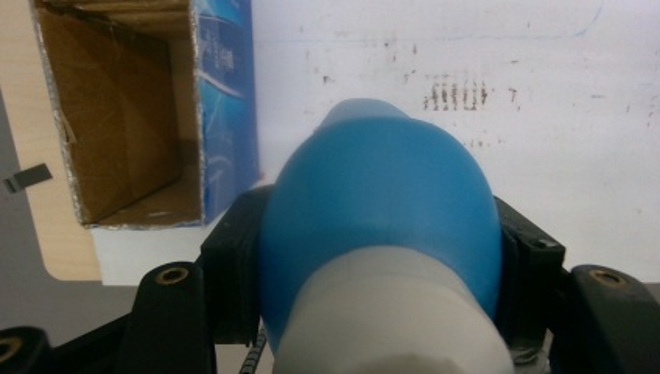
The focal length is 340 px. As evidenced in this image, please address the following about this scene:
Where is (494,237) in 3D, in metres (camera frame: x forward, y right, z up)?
(0.080, 0.039, -0.012)

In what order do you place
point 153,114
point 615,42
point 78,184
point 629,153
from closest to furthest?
point 78,184 → point 153,114 → point 615,42 → point 629,153

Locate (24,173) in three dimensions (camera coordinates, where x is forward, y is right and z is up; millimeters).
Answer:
(427, -390, 17)

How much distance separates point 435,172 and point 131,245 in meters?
0.46

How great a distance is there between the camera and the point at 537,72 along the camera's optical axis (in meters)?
0.38

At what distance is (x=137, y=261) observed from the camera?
43.7 cm

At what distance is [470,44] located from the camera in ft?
1.21

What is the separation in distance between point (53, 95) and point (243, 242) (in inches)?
9.27

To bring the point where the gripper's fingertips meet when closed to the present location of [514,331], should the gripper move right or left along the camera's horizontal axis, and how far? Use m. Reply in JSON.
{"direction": "right", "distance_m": 0.033}

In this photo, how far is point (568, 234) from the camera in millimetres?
424

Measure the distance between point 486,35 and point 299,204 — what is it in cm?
38.2

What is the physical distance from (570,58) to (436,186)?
1.347 ft

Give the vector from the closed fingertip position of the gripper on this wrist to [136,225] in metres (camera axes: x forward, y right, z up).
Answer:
(0.141, -0.157, -0.021)

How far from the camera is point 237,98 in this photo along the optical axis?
0.31 m

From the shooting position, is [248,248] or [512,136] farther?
[512,136]

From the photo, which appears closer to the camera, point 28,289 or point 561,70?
point 561,70

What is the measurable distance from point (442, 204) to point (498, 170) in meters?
0.38

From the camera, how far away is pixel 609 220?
419 mm

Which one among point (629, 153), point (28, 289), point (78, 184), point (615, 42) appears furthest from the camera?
point (28, 289)

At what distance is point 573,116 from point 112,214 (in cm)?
48.6

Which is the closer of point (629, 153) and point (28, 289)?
point (629, 153)

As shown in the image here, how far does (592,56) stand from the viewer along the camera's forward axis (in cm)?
37.2

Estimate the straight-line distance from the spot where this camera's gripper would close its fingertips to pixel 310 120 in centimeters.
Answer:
29.1

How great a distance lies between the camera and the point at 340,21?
365mm

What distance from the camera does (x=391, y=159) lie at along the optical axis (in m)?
0.08

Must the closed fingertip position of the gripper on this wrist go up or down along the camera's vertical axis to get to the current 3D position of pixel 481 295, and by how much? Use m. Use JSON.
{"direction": "down", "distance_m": 0.017}

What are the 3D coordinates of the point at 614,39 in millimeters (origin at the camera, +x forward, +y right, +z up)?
(368, 311, 162)
